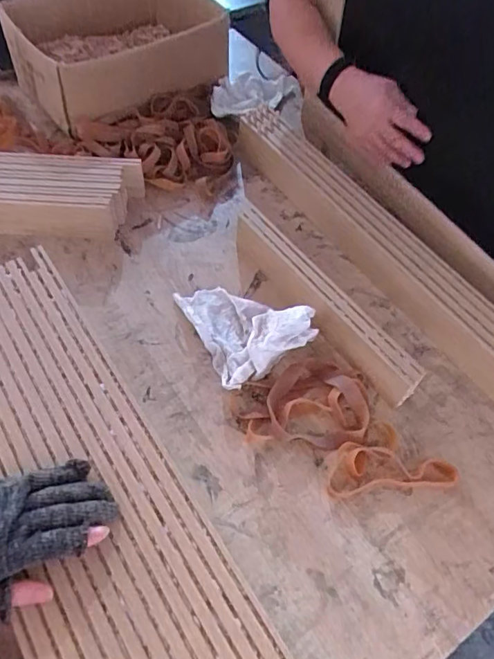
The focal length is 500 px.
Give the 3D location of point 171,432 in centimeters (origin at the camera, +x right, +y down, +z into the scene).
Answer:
(-9.3, 12.6, 60.8)

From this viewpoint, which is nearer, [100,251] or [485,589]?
[485,589]

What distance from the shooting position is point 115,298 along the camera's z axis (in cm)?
71.4

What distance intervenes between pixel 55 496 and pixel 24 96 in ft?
2.588

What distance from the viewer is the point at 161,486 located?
1.662 feet

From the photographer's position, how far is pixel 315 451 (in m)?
0.596

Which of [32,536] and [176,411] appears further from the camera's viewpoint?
[176,411]

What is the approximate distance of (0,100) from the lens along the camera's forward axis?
0.923m

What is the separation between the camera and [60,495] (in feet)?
1.532

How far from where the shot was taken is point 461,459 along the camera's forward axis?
606 mm

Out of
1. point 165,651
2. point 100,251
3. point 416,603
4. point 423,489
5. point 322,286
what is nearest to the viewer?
point 165,651

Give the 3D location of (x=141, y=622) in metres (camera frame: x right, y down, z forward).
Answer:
(-0.093, 0.257, 0.437)

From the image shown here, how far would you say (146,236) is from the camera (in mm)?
798

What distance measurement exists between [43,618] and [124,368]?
0.298m

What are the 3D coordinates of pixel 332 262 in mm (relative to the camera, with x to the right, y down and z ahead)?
(135, -105, 784)

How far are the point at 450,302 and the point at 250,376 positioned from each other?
0.288 meters

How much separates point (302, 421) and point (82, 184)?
0.495 m

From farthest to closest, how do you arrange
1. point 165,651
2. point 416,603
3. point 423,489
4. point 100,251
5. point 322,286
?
point 100,251, point 322,286, point 423,489, point 416,603, point 165,651

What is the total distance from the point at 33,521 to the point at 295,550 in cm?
26.8

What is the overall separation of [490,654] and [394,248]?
3.491 feet

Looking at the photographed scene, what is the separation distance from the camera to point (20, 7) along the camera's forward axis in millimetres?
955

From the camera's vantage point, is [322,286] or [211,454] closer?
[211,454]

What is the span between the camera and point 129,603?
0.446 m
